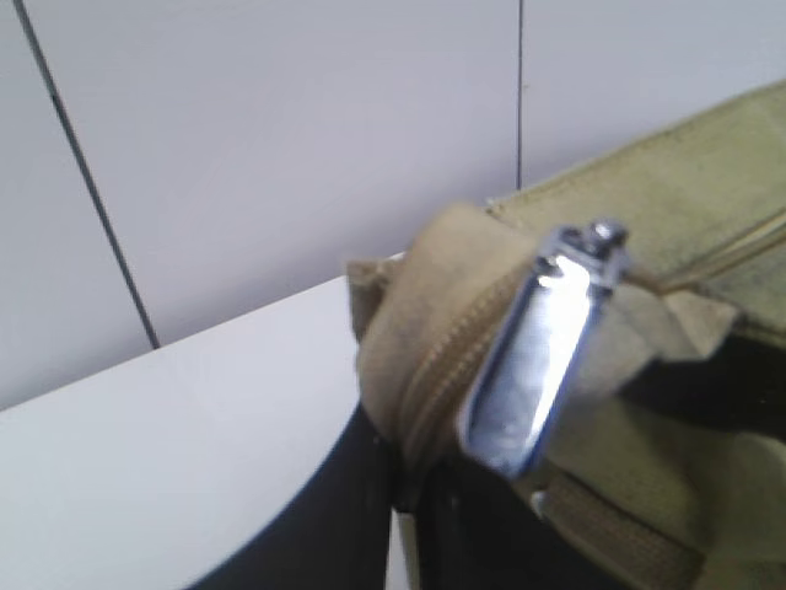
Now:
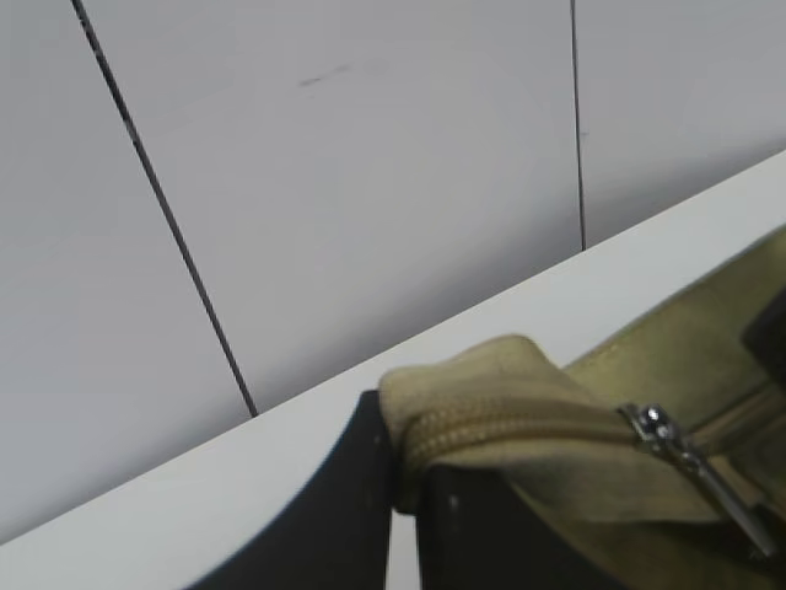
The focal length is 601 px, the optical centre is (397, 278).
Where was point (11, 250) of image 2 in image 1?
out of view
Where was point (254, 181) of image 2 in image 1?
[168, 80]
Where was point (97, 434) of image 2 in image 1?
out of view
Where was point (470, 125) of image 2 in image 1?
[411, 56]
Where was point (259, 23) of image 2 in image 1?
out of view
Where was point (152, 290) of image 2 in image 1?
[40, 192]
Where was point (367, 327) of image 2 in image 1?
[288, 265]
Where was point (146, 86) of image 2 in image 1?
out of view
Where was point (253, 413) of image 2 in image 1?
[155, 345]
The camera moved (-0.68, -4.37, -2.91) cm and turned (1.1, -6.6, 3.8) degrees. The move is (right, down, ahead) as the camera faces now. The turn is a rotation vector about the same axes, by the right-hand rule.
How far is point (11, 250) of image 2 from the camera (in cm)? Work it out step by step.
Same point in image 1: out of view, so can't triangulate
Depth ≈ 40.2 cm
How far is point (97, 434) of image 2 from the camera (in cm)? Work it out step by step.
Same point in image 1: out of view, so can't triangulate
Depth ≈ 48.3 cm
